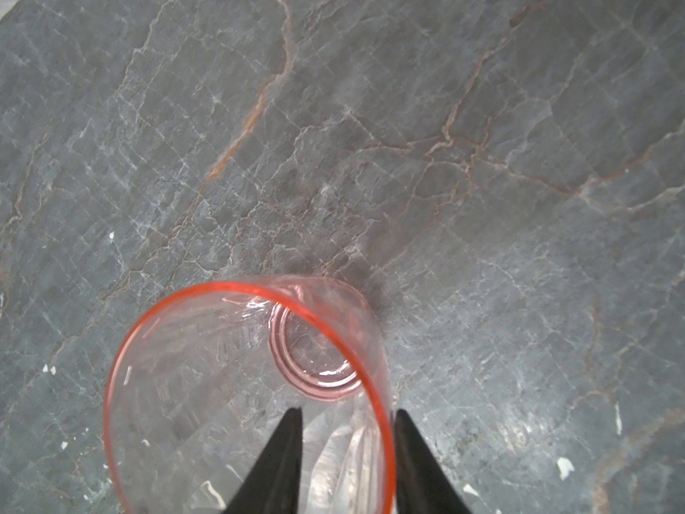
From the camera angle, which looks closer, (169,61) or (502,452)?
(502,452)

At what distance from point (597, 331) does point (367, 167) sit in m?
0.14

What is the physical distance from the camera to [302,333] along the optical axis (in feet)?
0.55

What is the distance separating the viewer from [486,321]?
0.476 feet

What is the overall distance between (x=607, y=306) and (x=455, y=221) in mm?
79

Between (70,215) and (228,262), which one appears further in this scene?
(70,215)

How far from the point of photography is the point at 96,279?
7.80 inches

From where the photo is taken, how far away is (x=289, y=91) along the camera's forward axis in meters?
0.16

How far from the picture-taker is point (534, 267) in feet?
0.45

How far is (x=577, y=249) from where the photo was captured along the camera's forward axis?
0.13 meters

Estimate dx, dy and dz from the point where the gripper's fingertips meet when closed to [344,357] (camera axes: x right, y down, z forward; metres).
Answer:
(-0.002, 0.002, 0.067)

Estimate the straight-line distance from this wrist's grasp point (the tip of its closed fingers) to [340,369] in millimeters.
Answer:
69

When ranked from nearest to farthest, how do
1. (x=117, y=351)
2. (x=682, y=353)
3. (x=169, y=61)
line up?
(x=682, y=353)
(x=169, y=61)
(x=117, y=351)

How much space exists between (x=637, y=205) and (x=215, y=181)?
8.48 inches

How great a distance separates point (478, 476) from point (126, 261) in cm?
24.2

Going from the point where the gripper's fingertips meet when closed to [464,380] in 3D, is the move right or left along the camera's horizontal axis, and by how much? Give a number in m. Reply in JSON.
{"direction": "right", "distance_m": 0.061}

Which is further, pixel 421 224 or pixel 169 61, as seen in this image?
pixel 169 61

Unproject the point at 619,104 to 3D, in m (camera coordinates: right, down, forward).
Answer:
(0.125, -0.064, 0.126)

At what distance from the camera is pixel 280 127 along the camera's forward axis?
0.16 metres

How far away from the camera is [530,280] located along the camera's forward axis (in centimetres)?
13.9

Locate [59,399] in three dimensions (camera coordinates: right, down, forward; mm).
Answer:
(-204, 96, 213)

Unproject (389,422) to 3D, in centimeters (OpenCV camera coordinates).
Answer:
(1.4, 4.5, 8.4)

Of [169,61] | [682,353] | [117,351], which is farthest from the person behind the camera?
[117,351]

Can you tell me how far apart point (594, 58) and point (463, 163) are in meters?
0.07

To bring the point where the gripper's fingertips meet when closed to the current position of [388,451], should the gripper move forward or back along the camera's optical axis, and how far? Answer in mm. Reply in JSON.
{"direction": "back", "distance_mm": 19}

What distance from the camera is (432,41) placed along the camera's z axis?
142mm

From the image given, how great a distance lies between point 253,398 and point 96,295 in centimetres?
12.8
